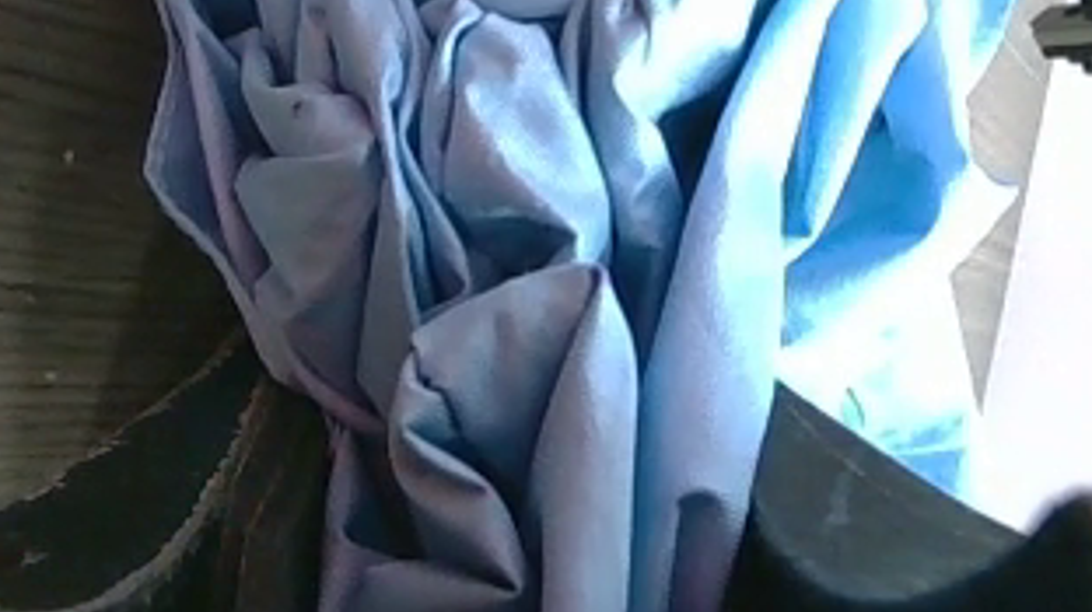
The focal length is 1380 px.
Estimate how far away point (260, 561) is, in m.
0.09
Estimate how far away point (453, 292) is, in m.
0.10
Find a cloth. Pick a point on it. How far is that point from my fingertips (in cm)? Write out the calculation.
Where the fingertips would meet: pixel (494, 312), depth ≈ 14.9 cm
Cloth: pixel (540, 257), depth ≈ 9.8 cm
Forward = object depth - fingertip depth = 9.8 - 14.9 = -5.1 cm
Right of the fingertips ≈ 0.4 cm
Down from the fingertips ≈ -1.0 cm
Straight-line distance = √(forward² + right² + down²) = √((-5.1)² + 0.4² + (-1.0)²) = 5.2 cm
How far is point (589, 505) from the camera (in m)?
0.09
